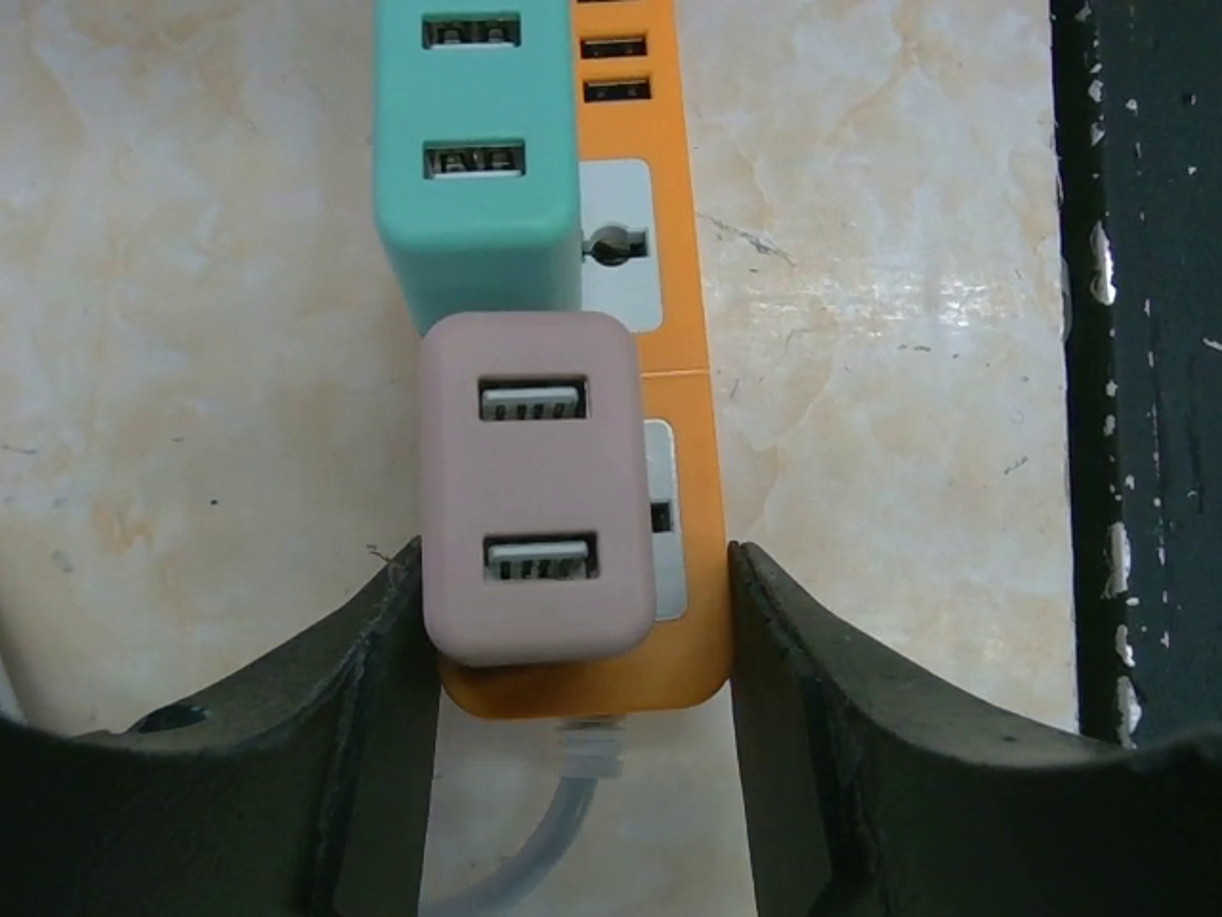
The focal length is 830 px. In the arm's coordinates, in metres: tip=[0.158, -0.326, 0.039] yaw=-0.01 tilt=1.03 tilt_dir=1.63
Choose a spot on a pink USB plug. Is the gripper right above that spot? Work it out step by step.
Pink USB plug: pixel (533, 526)
Going straight down, the gripper lands at: (590, 565)
Offset right in the image ≈ 0.001 m
Offset up in the image ≈ 0.003 m
Image right, in the arm's axes = (cos(yaw), sin(yaw)) = (cos(-0.01), sin(-0.01)) = (1.000, -0.010)
Image up, in the arm's axes = (-sin(yaw), cos(yaw)) = (0.010, 1.000)
Move = offset right × image right + offset up × image up = 0.001 × (1.000, -0.010) + 0.003 × (0.010, 1.000) = (0.001, 0.003) m
New position = tip + move = (0.158, -0.326) + (0.001, 0.003) = (0.159, -0.323) m
Distance to move = √(0.001² + 0.003²) = 0.003 m
Lined up (within 0.02 m)? 0.003 < 0.02, so yes
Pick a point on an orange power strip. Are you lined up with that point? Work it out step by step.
Orange power strip: pixel (669, 673)
Going straight down, the gripper lands at: (590, 565)
Offset right in the image ≈ 0.015 m
Offset up in the image ≈ -0.017 m
Image right, in the arm's axes = (cos(yaw), sin(yaw)) = (cos(-0.01), sin(-0.01)) = (1.000, -0.010)
Image up, in the arm's axes = (-sin(yaw), cos(yaw)) = (0.010, 1.000)
Move = offset right × image right + offset up × image up = 0.015 × (1.000, -0.010) + (-0.017) × (0.010, 1.000) = (0.015, -0.017) m
New position = tip + move = (0.158, -0.326) + (0.015, -0.017) = (0.173, -0.343) m
Distance to move = √(0.015² + (-0.017)²) = 0.023 m
Lined up (within 0.02 m)? 0.023 ≥ 0.02, so no
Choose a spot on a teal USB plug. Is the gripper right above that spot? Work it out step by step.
Teal USB plug: pixel (478, 201)
Going straight down, the gripper lands at: (590, 565)
Offset right in the image ≈ -0.006 m
Offset up in the image ≈ 0.041 m
Image right, in the arm's axes = (cos(yaw), sin(yaw)) = (cos(-0.01), sin(-0.01)) = (1.000, -0.010)
Image up, in the arm's axes = (-sin(yaw), cos(yaw)) = (0.010, 1.000)
Move = offset right × image right + offset up × image up = -0.006 × (1.000, -0.010) + 0.041 × (0.010, 1.000) = (-0.006, 0.041) m
New position = tip + move = (0.158, -0.326) + (-0.006, 0.041) = (0.152, -0.285) m
Distance to move = √((-0.006)² + 0.041²) = 0.041 m
Lined up (within 0.02 m)? 0.041 ≥ 0.02, so no
